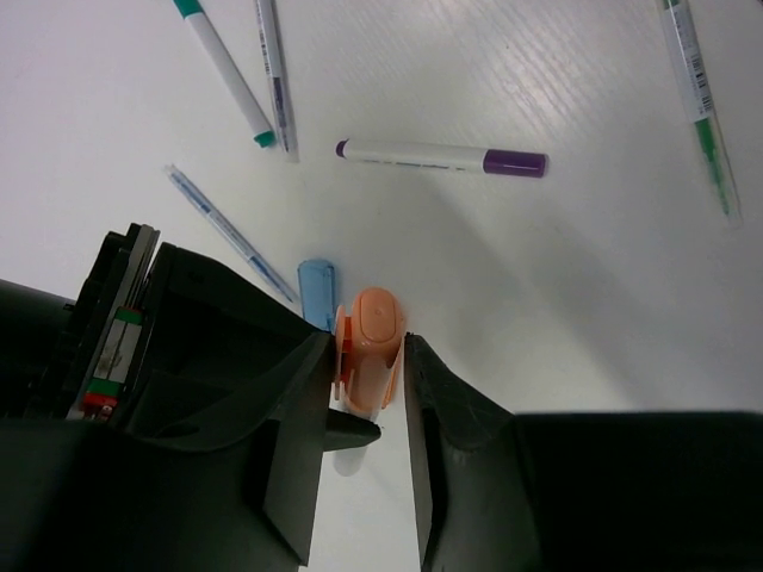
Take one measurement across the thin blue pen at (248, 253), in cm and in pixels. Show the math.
Actual span ≈ 14.8 cm
Opposite edges: (166, 166), (294, 301)
Apparent span = √((294 - 166)² + (301 - 166)²) = 186 px
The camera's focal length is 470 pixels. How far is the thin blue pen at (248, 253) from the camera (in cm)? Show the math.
Distance = focal length × actual span / apparent span = 470 × 14.8 / 186 = 37.4 cm
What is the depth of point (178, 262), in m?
0.158
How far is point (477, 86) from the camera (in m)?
0.244
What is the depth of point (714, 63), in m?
0.198
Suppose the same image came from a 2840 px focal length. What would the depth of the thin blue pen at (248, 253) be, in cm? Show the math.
Distance = focal length × actual span / apparent span = 2840 × 14.8 / 186 = 226.0 cm
